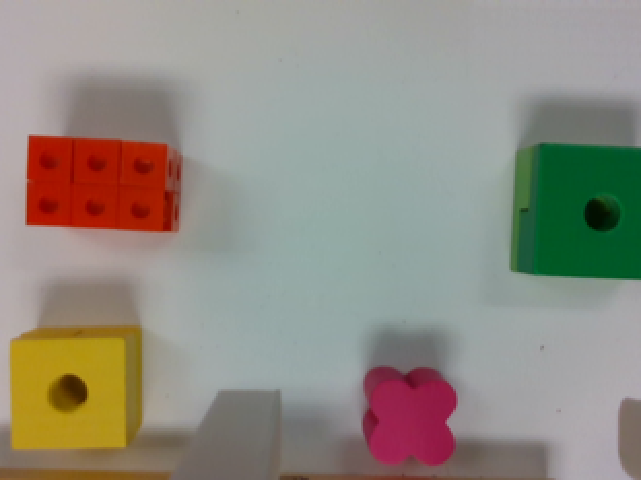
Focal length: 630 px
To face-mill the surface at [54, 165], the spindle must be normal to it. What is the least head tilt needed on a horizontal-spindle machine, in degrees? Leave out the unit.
88
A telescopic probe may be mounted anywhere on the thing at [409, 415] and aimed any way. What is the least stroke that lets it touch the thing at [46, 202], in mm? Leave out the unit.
151
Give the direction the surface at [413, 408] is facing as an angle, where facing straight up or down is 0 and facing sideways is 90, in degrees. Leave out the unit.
1
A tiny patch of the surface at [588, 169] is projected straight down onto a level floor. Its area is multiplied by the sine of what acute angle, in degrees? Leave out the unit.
89
